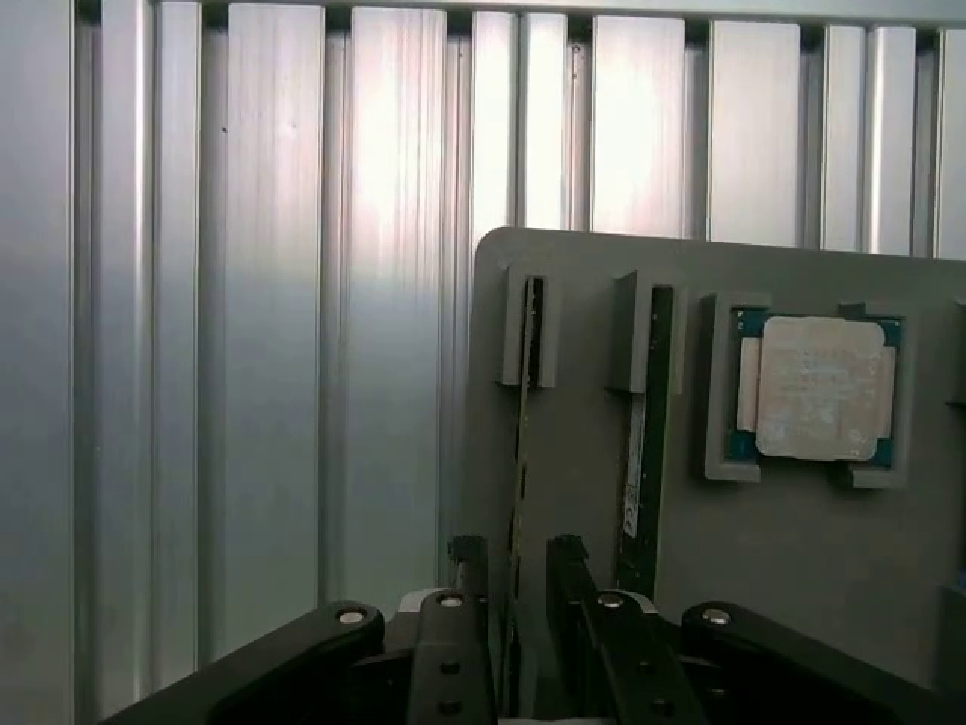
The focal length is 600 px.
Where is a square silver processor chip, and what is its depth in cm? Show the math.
Pixel: (826, 366)
Edge pixels: (820, 460), (828, 317)
Span in pixels = √((828 - 820)² + (460 - 317)²) = 143 px
Real span ≈ 4.3 cm
Distance from the camera = focal length · real span / span in pixels = 600 · 4.3 / 143 = 18.0 cm
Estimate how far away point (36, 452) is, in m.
0.189
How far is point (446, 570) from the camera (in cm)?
19.4
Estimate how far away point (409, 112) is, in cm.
19.4
